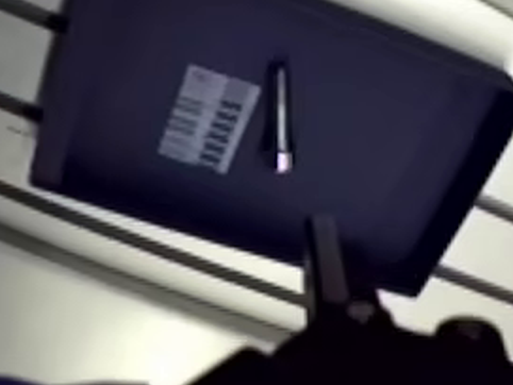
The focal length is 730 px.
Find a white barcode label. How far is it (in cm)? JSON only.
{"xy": [215, 100], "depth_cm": 34.5}
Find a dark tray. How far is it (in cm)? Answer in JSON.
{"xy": [404, 108], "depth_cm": 34.9}
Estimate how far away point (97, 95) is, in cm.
34.2
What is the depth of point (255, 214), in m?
0.375
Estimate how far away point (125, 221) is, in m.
0.383
